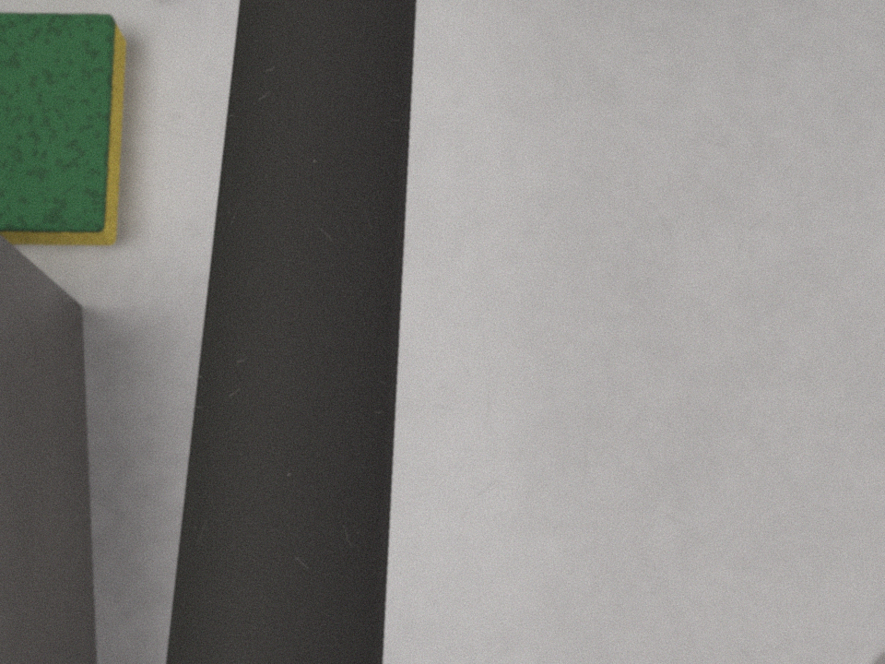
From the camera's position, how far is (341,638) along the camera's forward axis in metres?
0.29

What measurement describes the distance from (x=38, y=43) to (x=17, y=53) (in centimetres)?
1.1

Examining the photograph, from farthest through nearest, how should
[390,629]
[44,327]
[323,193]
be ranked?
[390,629] → [44,327] → [323,193]

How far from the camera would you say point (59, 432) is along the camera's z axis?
2.158 ft

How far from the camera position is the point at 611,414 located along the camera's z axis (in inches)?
28.23

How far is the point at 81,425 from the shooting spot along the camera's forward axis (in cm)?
70.2

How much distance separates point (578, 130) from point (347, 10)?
15.88 inches

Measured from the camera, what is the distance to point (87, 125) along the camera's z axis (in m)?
0.71

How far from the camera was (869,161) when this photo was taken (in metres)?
0.74

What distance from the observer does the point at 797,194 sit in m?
0.74

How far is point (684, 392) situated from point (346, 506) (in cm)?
43.7

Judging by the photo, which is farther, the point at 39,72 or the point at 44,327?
the point at 39,72

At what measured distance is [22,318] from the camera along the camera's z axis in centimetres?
61.1

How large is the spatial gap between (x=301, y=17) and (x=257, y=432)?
0.10 metres

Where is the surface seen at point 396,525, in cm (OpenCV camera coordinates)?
(-2.1, 9.1, 70.7)

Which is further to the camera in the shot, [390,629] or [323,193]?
[390,629]

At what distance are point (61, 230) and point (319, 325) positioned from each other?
41.5cm

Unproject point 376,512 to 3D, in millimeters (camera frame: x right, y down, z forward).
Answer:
(-14, 37, 310)

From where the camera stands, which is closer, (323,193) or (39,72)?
(323,193)

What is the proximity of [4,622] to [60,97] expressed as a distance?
0.891ft

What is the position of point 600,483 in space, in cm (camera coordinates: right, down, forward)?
(7.5, 7.2, 71.1)

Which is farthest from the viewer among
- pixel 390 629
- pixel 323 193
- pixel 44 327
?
pixel 390 629

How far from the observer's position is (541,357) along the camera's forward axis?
0.72m
